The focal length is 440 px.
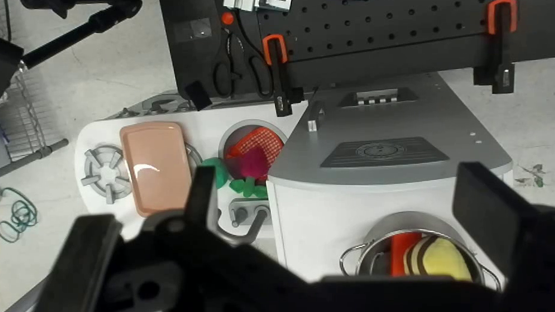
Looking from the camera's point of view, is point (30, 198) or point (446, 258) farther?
point (30, 198)

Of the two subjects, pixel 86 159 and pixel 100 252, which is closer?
pixel 100 252

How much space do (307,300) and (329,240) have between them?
18.00 inches

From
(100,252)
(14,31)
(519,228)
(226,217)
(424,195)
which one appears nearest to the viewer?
(100,252)

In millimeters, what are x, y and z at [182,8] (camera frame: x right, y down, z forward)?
(-134, -209, 603)

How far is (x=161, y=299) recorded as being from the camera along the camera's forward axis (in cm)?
11.7

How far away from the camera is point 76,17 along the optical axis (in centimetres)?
141.9

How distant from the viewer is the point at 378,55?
0.564m

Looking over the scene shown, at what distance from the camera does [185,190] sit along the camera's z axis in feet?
3.222

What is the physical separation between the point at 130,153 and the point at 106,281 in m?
0.936

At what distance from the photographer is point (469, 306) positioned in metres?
0.091

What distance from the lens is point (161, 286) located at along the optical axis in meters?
0.116

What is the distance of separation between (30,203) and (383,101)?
1591 mm

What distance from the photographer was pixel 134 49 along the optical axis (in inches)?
56.04

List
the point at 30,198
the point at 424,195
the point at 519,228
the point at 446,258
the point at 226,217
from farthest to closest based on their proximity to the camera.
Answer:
1. the point at 30,198
2. the point at 226,217
3. the point at 424,195
4. the point at 446,258
5. the point at 519,228

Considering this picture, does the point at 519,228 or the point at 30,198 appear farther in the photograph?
the point at 30,198

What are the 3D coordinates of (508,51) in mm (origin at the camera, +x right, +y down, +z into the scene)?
(264, -121, 510)

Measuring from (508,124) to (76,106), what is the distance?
4.587 ft

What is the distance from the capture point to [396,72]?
0.565 metres

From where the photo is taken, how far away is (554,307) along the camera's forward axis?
0.269 ft

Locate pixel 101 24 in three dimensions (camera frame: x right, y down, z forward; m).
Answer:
(-0.235, -0.175, 0.568)

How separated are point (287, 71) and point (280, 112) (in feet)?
0.201

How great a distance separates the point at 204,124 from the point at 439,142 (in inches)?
21.69
